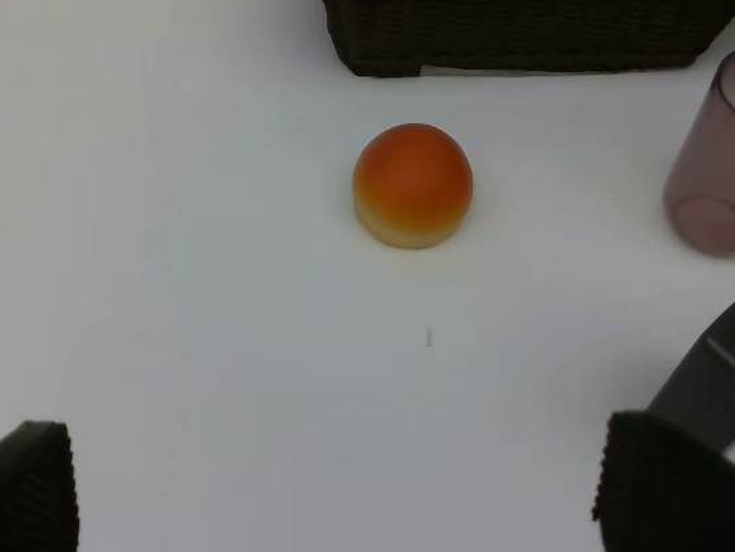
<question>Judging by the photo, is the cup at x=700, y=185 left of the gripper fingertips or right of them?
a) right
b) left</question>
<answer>a</answer>
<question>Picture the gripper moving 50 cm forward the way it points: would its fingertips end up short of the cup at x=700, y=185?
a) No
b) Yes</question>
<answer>a</answer>
